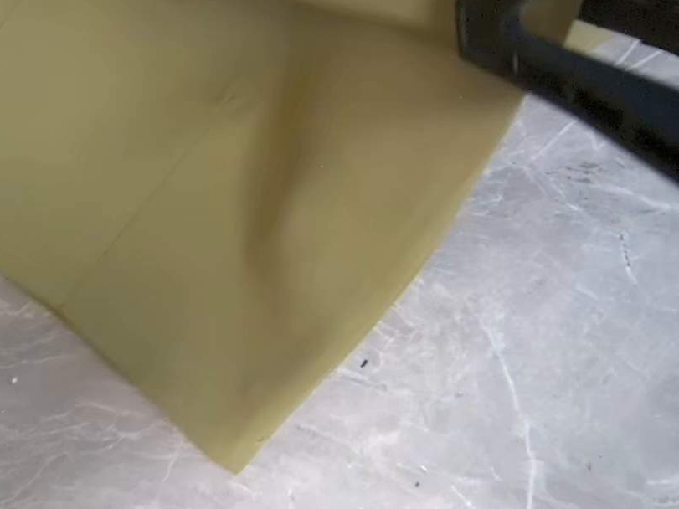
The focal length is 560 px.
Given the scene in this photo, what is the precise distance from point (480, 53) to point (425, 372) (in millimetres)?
115

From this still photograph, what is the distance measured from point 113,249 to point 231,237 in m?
0.042

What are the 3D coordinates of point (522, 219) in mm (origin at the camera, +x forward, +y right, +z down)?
(251, 70, -13)

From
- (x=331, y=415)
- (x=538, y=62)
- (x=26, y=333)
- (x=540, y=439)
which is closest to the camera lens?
(x=538, y=62)

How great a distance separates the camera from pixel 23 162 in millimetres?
178

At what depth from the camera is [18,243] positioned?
0.580 ft

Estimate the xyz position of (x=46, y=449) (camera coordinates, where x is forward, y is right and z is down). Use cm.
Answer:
(17.1, -9.8, 6.2)

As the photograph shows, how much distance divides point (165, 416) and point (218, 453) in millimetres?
22

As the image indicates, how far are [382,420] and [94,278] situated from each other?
0.116 m

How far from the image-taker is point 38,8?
0.596 feet

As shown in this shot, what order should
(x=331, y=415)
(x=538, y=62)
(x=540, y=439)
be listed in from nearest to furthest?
(x=538, y=62) < (x=331, y=415) < (x=540, y=439)

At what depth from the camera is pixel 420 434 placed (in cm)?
21.9

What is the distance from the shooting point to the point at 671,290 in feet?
0.884

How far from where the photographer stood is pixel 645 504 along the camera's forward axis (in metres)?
0.247

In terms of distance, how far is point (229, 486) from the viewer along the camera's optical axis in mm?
191

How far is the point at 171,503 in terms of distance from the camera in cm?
18.3

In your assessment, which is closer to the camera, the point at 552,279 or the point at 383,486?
the point at 383,486

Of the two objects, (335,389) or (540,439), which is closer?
(335,389)

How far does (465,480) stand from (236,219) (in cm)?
12.5

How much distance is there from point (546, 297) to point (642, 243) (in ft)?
0.169

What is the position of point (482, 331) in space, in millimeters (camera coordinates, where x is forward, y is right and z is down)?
(236, 52, 28)

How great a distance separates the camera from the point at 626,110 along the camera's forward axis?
0.402 feet
